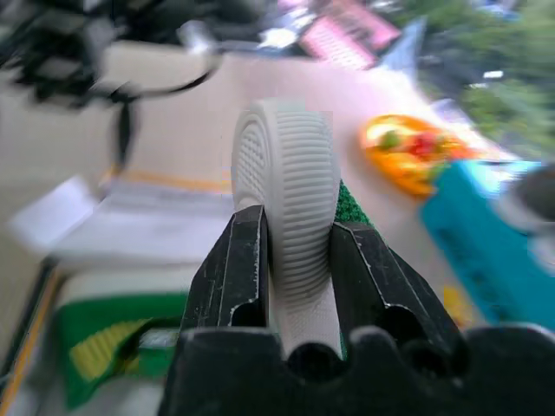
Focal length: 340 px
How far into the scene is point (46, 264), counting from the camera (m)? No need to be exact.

0.25 m

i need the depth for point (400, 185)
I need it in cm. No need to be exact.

45 cm

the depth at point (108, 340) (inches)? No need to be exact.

8 in

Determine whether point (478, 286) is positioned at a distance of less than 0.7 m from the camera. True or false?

True

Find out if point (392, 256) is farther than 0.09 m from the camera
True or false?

False

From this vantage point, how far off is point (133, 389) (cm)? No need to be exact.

20 cm

